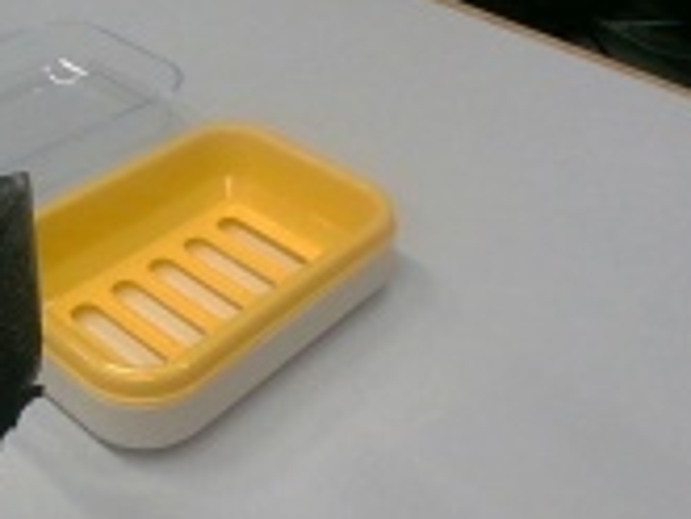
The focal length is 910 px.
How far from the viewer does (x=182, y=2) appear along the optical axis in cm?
52.8

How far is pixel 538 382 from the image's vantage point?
31.1 centimetres

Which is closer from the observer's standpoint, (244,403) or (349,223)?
(244,403)

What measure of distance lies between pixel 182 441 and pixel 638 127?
0.285 m

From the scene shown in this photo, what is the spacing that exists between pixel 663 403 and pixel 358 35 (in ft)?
0.926

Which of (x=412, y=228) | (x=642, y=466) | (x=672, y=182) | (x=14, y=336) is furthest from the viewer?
(x=672, y=182)

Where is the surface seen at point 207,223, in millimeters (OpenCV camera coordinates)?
(-53, -14, 345)

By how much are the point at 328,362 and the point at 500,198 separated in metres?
0.125

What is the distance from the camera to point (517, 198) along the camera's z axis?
15.53 inches

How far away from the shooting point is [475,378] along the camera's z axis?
310mm

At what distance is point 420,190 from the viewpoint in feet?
1.287

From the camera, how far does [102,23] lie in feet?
1.629

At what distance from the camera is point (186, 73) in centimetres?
45.8

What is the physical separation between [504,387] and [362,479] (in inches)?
2.47

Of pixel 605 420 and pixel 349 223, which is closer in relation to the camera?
pixel 605 420

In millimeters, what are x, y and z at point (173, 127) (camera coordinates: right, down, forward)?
(-80, -61, 416)

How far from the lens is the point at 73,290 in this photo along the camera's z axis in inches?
12.00

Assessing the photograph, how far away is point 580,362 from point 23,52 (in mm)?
316

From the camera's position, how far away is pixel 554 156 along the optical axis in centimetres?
42.3

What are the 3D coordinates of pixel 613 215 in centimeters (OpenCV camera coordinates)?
(11.3, -1.9, 39.1)

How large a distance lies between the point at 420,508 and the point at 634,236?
16.9cm

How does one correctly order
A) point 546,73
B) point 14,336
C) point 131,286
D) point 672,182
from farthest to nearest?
point 546,73 > point 672,182 > point 131,286 > point 14,336

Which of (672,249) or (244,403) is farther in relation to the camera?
(672,249)
